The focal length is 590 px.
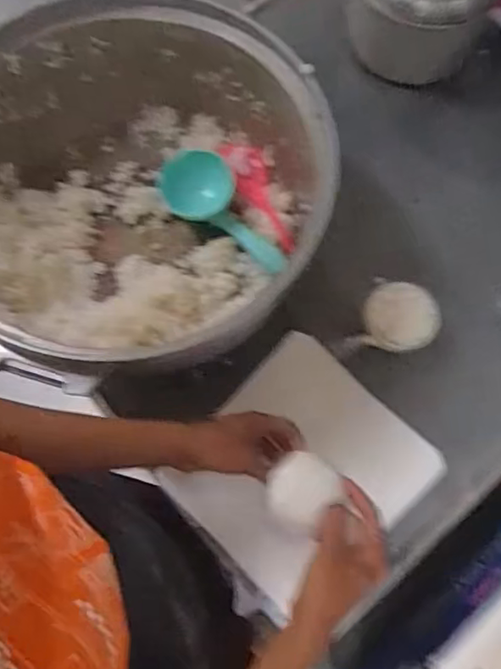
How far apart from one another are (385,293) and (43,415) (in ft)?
1.455

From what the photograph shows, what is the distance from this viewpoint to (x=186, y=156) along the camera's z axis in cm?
83.1

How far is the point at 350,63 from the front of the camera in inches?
37.38

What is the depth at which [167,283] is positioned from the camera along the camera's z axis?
2.575 feet

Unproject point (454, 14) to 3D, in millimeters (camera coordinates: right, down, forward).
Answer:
(284, -441, 834)

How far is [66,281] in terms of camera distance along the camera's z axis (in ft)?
2.592

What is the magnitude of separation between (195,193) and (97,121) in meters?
0.192

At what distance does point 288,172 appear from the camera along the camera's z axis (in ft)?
2.682

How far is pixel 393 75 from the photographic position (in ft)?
3.117

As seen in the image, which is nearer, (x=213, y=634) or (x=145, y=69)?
(x=213, y=634)

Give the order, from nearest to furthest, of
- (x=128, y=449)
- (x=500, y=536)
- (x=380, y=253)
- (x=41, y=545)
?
1. (x=41, y=545)
2. (x=128, y=449)
3. (x=500, y=536)
4. (x=380, y=253)

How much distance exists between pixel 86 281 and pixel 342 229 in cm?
40.7

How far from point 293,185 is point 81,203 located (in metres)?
0.296

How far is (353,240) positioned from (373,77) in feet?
0.846

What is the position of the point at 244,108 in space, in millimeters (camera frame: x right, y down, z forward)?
(-7, -306, 824)

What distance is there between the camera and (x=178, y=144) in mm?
906

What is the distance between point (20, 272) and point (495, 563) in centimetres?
70.1

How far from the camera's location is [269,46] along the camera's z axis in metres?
0.730

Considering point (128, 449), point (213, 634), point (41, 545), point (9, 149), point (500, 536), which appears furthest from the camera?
point (9, 149)

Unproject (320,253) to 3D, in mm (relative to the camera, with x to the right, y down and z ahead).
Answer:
(113, -131, 964)

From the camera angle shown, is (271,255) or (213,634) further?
(271,255)

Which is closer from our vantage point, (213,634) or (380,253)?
(213,634)

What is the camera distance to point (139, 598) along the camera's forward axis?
1.889 feet
